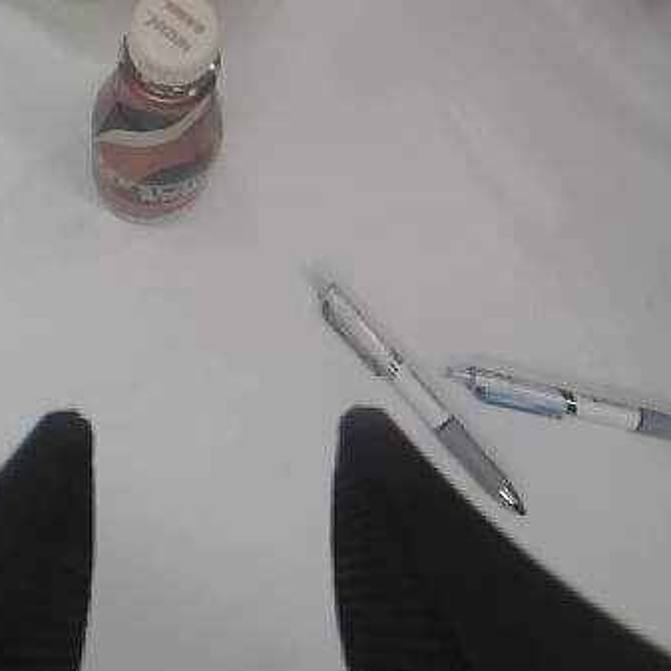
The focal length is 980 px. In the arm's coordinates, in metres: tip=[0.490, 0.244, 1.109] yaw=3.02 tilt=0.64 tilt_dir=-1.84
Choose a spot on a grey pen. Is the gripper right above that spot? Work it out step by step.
Grey pen: at (343, 315)
Where the gripper would land: (118, 482)
Offset right in the image: about 0.106 m
Offset up in the image: about 0.079 m
Image right, in the arm's axes = (cos(yaw), sin(yaw)) = (cos(3.02), sin(3.02)) = (-0.993, 0.121)
Image up, in the arm's axes = (-sin(yaw), cos(yaw)) = (-0.121, -0.993)
Move = offset right * image right + offset up * image up = 0.106 * (-0.993, 0.121) + 0.079 * (-0.121, -0.993) = (-0.115, -0.066) m
New position = tip + move = (0.490, 0.244) + (-0.115, -0.066) = (0.375, 0.178) m
Distance to move = sqrt((-0.115)^2 + (-0.066)^2) = 0.133 m
Lined up (within 0.02 m)? 0.133 >= 0.02, so no
